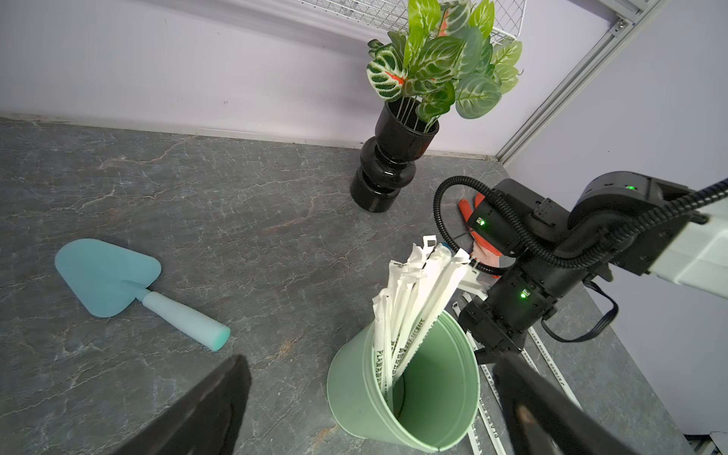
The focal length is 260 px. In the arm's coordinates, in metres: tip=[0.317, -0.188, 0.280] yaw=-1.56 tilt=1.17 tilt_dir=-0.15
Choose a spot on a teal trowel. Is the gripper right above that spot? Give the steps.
Teal trowel: pixel (107, 273)
Where the gripper would land: (285, 417)
Gap right in the picture: about -0.225 m
Gap up in the picture: about 0.122 m
Picture right, in the arm's axes = (cos(yaw), sin(yaw)) = (cos(-1.56), sin(-1.56)) = (0.011, -1.000)
Picture up, in the arm's axes = (-sin(yaw), cos(yaw)) = (1.000, 0.011)
Move = gap right * picture right + gap up * picture up = -0.225 * (0.011, -1.000) + 0.122 * (1.000, 0.011) = (0.120, 0.226) m
Goal = tip + move = (0.317, -0.188) + (0.120, 0.226) = (0.437, 0.038) m
Distance to move = sqrt(0.120^2 + 0.226^2) = 0.256 m
Lined up (within 0.02 m)? 0.256 >= 0.02, so no
